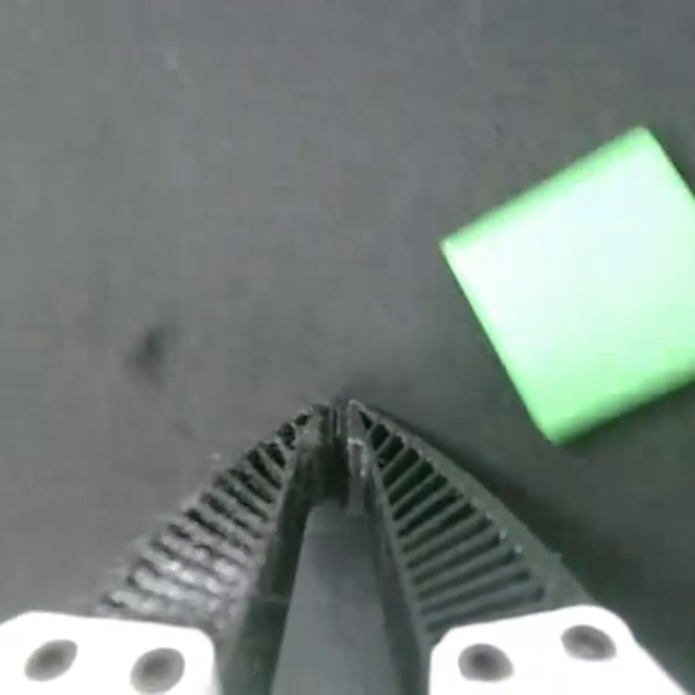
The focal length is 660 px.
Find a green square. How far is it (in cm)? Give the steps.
Position in the image: (605, 283)
Edges: (548, 178), (666, 391)
Apparent size = sqrt((666 - 548)^2 + (391 - 178)^2) = 244 px
Real size: about 4.4 cm
Depth = focal length * real size / apparent size = 660 * 4.4 / 244 = 11.9 cm
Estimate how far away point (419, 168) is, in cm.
13.3
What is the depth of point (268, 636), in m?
0.09
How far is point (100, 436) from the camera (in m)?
0.15
